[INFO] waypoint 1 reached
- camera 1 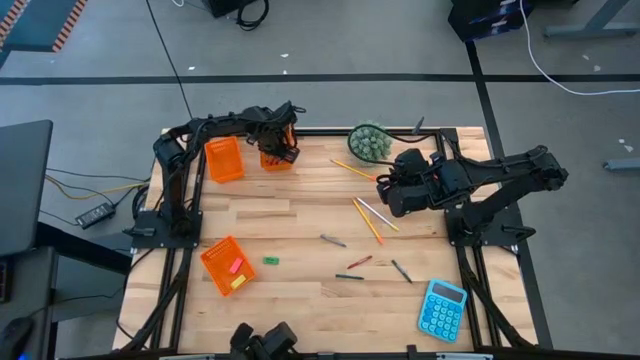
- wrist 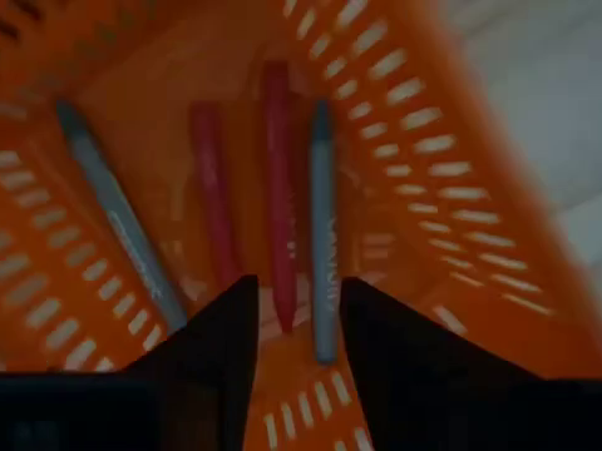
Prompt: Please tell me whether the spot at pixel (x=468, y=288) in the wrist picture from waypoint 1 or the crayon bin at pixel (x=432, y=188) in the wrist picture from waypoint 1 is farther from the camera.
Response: the spot at pixel (x=468, y=288) in the wrist picture from waypoint 1

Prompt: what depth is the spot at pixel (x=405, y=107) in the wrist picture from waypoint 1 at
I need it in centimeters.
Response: about 9.6 centimetres

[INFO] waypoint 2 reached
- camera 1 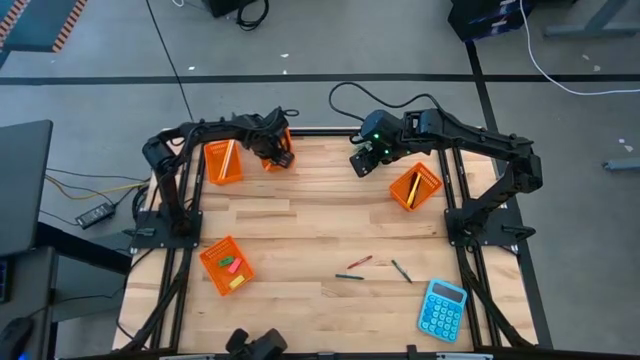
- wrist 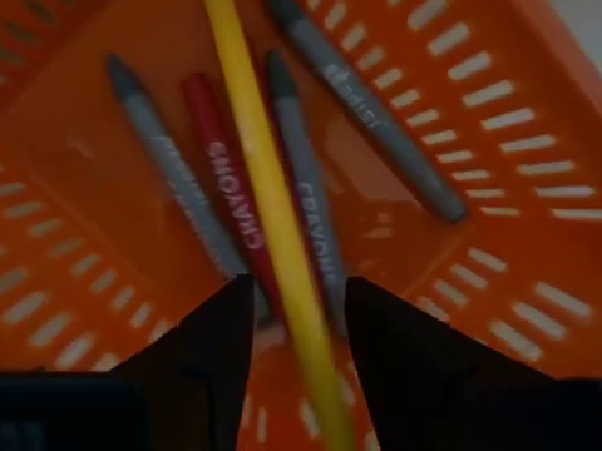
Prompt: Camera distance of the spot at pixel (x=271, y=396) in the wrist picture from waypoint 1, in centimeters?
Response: about 14.6 centimetres

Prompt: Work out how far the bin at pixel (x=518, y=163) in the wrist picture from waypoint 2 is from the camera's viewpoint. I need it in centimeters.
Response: about 9.9 centimetres

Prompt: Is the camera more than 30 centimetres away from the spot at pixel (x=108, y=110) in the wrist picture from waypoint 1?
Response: no

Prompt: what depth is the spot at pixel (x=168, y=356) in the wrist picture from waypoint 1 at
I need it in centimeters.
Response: about 6.3 centimetres

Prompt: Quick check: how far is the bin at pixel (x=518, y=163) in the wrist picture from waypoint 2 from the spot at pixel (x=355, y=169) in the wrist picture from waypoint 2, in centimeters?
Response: about 4.3 centimetres

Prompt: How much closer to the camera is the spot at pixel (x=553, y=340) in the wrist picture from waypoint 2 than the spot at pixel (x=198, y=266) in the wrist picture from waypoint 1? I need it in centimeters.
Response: 3.9 centimetres

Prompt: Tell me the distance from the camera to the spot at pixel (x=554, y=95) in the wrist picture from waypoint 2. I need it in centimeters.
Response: about 8.0 centimetres

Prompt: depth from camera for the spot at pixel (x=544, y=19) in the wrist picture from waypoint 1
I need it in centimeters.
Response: about 13.4 centimetres

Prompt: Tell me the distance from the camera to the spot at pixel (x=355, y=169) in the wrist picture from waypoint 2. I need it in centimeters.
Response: about 12.5 centimetres

